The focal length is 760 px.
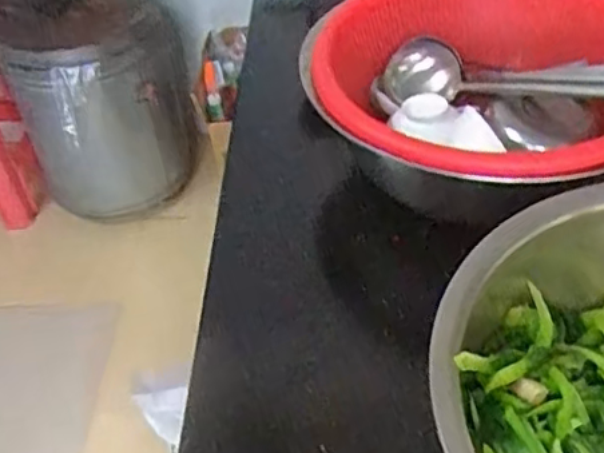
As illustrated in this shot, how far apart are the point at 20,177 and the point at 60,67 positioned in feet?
1.80

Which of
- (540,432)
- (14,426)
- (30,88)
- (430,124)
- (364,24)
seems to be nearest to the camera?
(540,432)

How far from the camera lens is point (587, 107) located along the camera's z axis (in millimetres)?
854

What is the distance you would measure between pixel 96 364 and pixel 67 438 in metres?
0.16

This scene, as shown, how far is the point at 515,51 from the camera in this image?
1.02 metres

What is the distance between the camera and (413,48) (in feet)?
3.03

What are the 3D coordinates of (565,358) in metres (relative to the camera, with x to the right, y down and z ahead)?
(0.214, 0.107, 0.611)

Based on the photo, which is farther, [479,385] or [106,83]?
[106,83]

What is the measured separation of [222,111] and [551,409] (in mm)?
1752

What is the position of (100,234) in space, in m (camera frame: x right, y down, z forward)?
(-0.597, 0.023, 2.317)

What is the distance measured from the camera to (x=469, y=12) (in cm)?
97.9

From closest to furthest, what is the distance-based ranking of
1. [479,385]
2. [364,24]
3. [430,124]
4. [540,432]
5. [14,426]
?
[540,432]
[479,385]
[430,124]
[364,24]
[14,426]

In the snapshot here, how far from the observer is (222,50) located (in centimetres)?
199.2

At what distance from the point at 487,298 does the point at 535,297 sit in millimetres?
47

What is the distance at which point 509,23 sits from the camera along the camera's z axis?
993mm

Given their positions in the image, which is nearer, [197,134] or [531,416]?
[531,416]

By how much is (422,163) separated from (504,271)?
132 mm

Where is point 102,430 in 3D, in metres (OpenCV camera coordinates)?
(-0.408, 0.419, 1.603)

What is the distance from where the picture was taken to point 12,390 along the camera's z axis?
1.71 m

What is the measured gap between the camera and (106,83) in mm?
2029

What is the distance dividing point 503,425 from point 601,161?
0.30m

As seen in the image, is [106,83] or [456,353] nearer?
[456,353]

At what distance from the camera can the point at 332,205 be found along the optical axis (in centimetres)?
80.8
